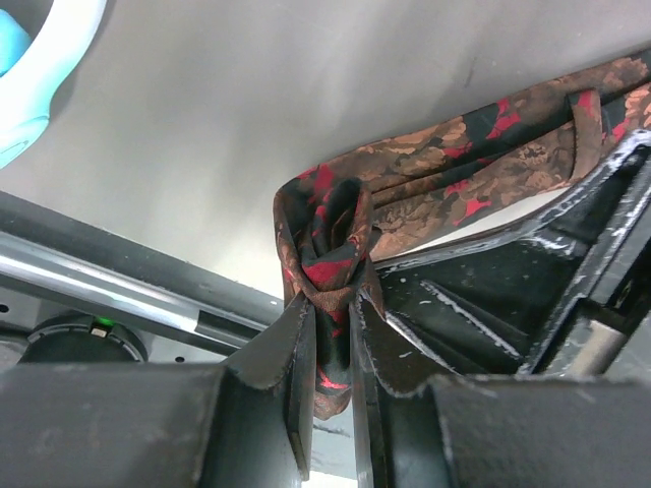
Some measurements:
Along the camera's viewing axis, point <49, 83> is 5.7 in out.
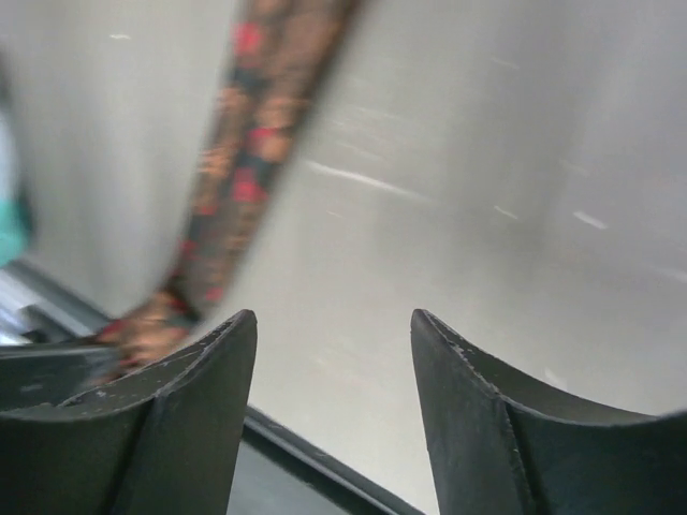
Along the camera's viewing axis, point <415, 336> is 5.7 in out.
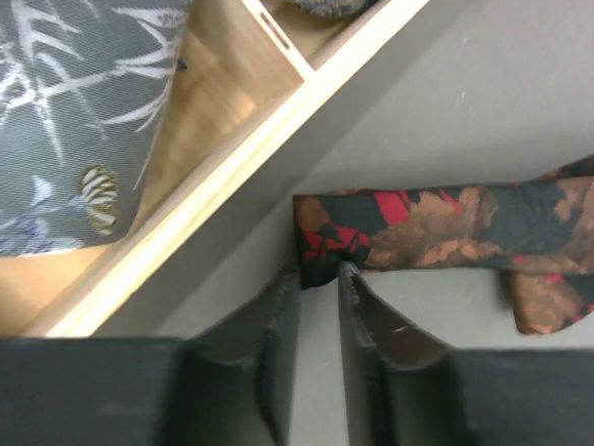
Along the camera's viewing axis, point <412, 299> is 6.8 in out.
